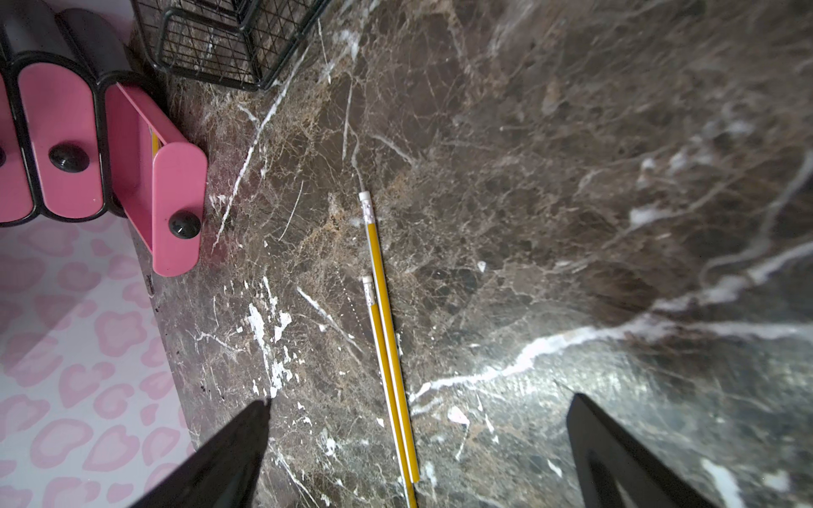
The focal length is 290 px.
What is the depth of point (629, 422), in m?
0.12
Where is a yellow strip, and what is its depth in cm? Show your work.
Location: (402, 406)
Opposite edges: (370, 224), (415, 482)
Apparent size = sqrt((415 - 370)**2 + (482 - 224)**2) = 262 px
Real size ~ 17.1 cm
Depth = focal length * real size / apparent size = 290 * 17.1 / 262 = 18.9 cm
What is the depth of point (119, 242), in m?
0.63
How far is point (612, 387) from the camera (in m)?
0.12
